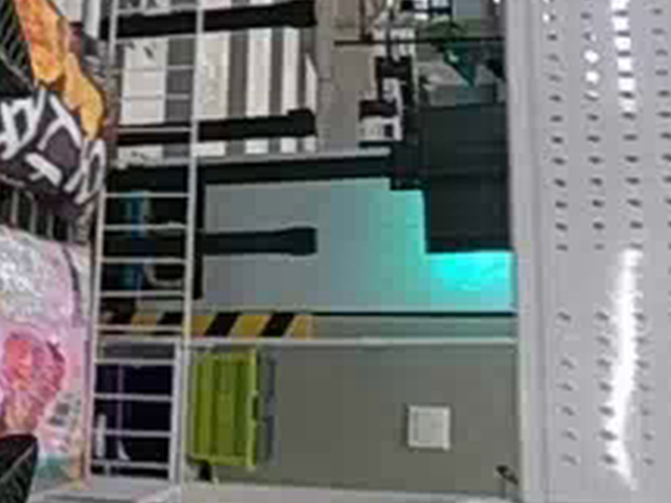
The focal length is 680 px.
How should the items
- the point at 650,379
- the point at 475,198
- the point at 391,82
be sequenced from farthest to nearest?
the point at 391,82 > the point at 475,198 > the point at 650,379

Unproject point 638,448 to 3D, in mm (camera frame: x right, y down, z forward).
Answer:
(198, 129, 451)

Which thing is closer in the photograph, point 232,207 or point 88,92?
point 88,92

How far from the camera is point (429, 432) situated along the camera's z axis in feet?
6.83

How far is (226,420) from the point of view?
1.87m

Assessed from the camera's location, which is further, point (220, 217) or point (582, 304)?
point (220, 217)

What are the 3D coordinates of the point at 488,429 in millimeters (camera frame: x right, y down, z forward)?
(459, 539, 2063)

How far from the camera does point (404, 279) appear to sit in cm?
221.3

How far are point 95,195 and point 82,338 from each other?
0.349ft

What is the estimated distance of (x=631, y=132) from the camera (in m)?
0.49

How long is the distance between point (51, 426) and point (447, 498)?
26.3 cm

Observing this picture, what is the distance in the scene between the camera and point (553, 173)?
1.622 ft

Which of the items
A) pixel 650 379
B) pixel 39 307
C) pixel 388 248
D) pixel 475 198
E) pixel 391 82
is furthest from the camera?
pixel 391 82

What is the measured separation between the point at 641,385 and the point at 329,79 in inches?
277.43

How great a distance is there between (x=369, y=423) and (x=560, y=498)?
5.640 ft

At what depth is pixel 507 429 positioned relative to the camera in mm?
2053

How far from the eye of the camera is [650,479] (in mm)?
447

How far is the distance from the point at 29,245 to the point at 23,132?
6.8cm

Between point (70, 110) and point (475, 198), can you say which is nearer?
point (70, 110)

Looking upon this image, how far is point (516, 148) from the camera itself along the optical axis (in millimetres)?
503

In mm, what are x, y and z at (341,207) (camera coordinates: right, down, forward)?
(17, -147, 2306)

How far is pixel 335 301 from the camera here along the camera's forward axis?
88.14 inches

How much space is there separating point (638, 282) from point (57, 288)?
1.258 feet
